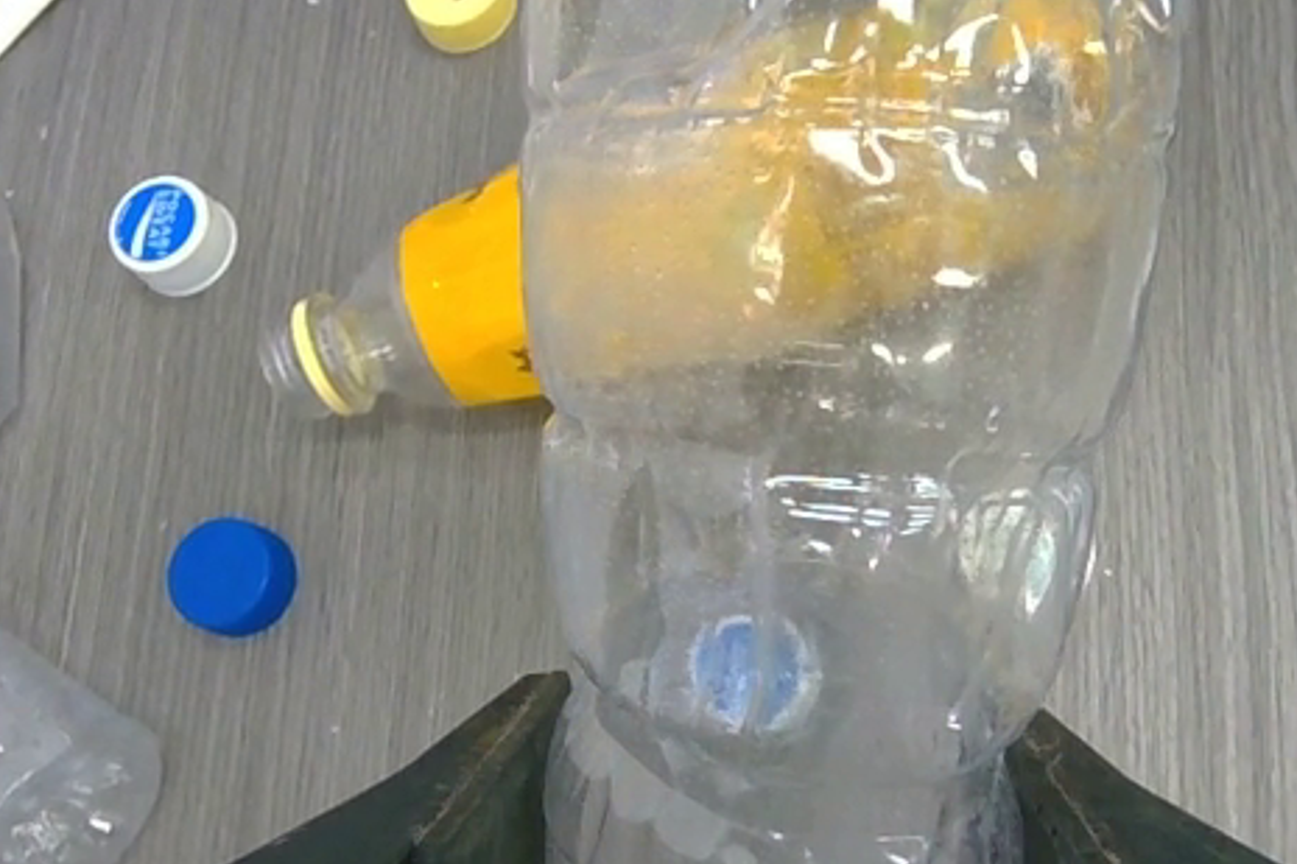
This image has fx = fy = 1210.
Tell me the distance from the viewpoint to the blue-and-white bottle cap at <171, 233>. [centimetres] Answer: Roughly 33.2 cm from the viewpoint.
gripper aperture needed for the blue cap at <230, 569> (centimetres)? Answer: The blue cap at <230, 569>: about 3.1 cm.
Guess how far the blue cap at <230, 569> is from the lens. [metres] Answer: About 0.310 m.
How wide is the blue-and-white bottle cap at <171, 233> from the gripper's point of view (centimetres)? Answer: That'd be about 3.3 cm.
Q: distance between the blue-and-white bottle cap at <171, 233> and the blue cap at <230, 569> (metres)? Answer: About 0.099 m apart.
